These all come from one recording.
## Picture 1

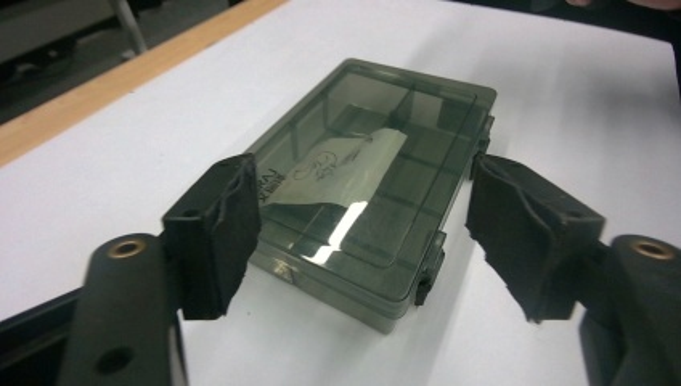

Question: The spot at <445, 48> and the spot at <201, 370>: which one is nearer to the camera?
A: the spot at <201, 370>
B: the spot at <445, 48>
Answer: A: the spot at <201, 370>

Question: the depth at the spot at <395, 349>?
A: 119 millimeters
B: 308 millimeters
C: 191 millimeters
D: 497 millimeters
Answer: C: 191 millimeters

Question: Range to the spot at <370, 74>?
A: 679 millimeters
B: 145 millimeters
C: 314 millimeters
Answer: C: 314 millimeters

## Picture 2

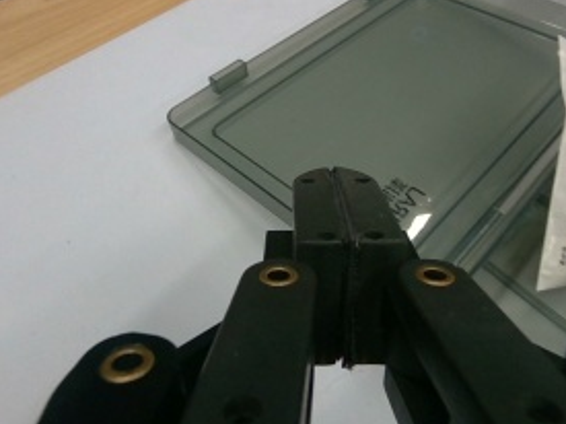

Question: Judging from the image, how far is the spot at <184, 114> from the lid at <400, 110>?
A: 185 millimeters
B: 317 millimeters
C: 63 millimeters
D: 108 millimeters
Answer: D: 108 millimeters

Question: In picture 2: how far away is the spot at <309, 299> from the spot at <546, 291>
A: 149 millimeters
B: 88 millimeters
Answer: A: 149 millimeters

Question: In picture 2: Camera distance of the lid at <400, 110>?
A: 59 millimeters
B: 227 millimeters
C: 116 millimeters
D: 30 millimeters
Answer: B: 227 millimeters

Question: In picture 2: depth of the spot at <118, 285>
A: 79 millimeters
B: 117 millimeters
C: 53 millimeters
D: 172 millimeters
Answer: D: 172 millimeters

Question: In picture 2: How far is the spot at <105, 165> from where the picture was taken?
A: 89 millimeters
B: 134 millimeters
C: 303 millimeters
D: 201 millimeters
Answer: D: 201 millimeters

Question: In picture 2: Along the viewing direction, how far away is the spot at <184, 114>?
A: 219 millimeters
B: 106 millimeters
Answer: A: 219 millimeters

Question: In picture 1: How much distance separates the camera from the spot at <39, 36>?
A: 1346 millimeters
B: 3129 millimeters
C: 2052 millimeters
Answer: A: 1346 millimeters

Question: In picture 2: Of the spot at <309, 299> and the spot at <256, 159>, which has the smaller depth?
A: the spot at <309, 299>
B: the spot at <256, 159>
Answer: A: the spot at <309, 299>

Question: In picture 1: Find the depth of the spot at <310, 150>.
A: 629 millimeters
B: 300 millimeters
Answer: B: 300 millimeters

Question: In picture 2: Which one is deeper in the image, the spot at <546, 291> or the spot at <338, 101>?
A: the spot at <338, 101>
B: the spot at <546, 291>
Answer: A: the spot at <338, 101>

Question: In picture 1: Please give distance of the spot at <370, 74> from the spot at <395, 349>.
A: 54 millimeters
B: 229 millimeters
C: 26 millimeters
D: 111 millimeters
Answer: B: 229 millimeters

